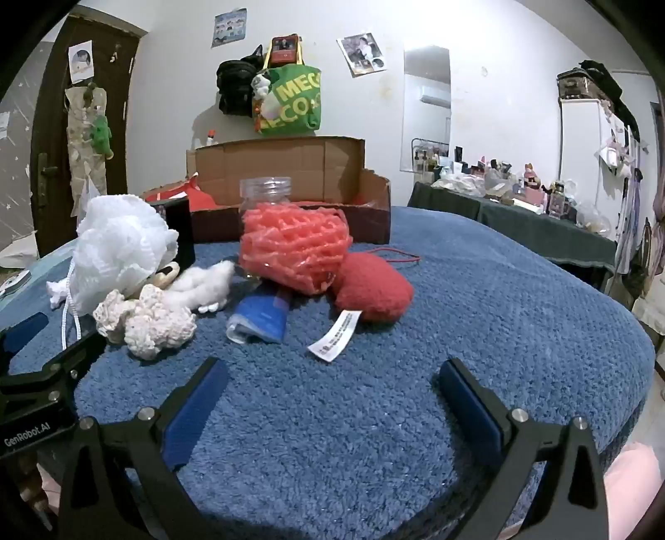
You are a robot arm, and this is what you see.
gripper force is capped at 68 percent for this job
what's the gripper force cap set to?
68 percent
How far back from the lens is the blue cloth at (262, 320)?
0.125 m
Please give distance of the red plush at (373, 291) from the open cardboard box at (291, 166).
0.426 m
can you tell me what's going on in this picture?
a gripper is reaching over a round surface with a fuzzy cover, where soft odds and ends sit in front of an open box in a cluttered room.
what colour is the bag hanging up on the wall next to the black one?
green with yellow
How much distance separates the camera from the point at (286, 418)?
0.086 m
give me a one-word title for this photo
clutter
